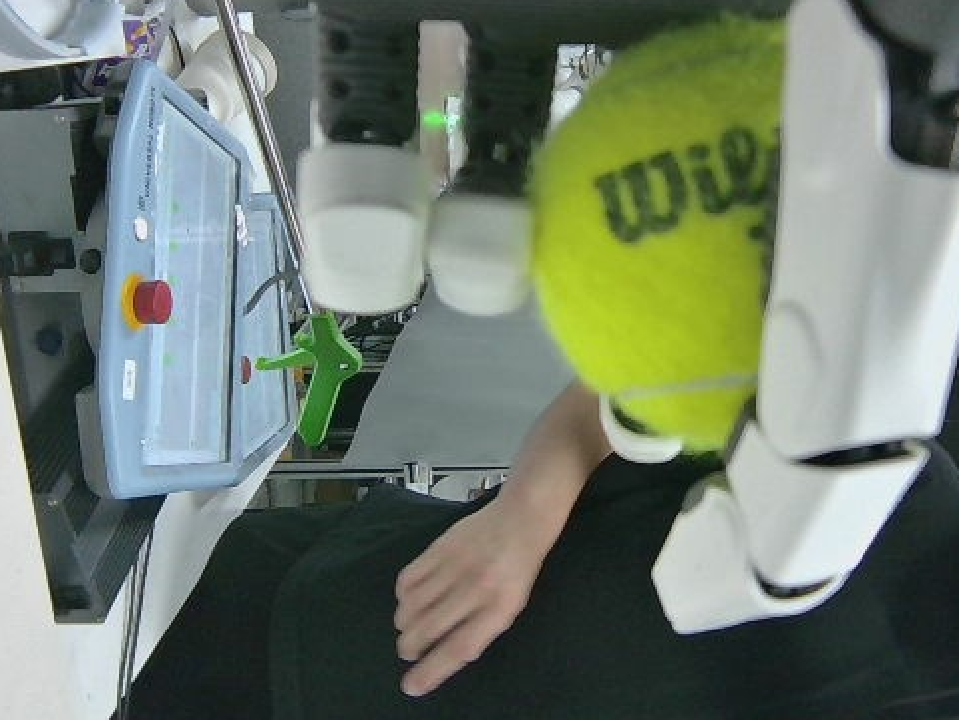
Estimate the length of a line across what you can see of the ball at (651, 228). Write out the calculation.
True span ≈ 5.1 cm
Edges: (640, 425), (663, 32)
Span in pixels = √((663 − 640)² + (425 − 32)²) = 394 px
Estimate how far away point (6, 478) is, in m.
0.486
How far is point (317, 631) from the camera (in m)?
0.914
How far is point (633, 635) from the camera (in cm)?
86.4
